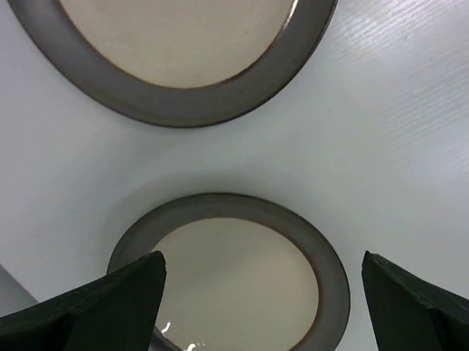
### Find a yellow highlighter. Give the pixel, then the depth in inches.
I don't see any yellow highlighter in this image.

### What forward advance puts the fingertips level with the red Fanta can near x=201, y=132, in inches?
I can't find the red Fanta can in this picture.

